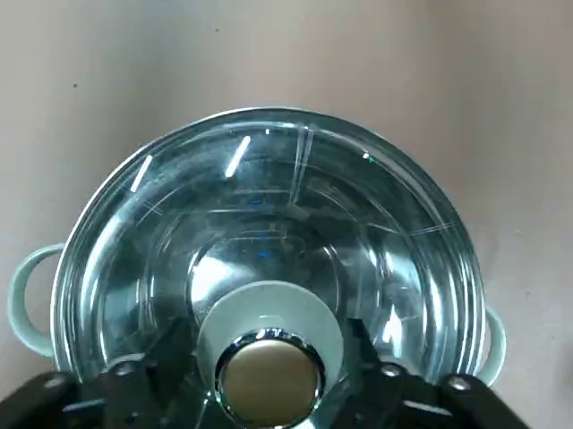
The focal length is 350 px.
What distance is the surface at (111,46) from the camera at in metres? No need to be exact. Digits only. 0.31
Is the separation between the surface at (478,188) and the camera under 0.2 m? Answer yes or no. no
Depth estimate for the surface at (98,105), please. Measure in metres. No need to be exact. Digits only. 0.32
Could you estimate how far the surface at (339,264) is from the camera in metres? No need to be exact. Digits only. 0.21
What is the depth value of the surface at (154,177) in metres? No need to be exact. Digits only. 0.19
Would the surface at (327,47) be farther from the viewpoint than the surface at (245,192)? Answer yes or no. yes
